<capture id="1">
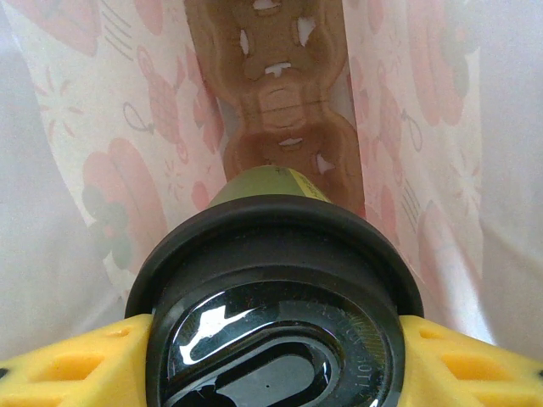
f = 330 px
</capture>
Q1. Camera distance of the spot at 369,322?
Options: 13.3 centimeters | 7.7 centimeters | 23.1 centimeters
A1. 7.7 centimeters

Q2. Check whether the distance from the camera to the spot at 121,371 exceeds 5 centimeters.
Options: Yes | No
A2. Yes

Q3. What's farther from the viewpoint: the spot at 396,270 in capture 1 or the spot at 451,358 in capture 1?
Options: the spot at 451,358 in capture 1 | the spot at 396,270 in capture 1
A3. the spot at 396,270 in capture 1

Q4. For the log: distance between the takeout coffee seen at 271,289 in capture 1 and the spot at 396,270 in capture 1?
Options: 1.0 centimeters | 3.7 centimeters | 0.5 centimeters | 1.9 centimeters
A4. 3.7 centimeters

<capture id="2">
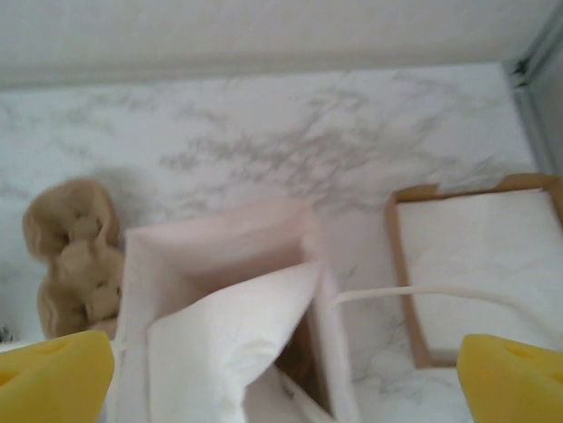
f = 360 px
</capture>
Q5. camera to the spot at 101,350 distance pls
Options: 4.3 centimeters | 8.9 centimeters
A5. 8.9 centimeters

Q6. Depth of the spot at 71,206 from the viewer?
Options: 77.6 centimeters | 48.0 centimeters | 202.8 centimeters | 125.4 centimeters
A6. 48.0 centimeters

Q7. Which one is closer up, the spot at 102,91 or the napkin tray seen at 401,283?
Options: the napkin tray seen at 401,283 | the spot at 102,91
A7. the napkin tray seen at 401,283

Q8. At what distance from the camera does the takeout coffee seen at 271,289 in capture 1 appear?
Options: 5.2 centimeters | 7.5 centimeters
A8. 7.5 centimeters

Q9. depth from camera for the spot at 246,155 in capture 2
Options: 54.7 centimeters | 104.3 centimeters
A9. 54.7 centimeters

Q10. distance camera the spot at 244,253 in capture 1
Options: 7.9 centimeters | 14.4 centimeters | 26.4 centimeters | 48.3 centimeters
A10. 7.9 centimeters

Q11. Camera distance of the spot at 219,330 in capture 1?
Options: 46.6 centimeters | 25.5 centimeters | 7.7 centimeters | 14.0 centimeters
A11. 7.7 centimeters

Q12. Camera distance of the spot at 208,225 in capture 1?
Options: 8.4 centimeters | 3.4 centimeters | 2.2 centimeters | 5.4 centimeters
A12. 8.4 centimeters

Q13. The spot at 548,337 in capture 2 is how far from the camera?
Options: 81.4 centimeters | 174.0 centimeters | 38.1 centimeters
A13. 38.1 centimeters

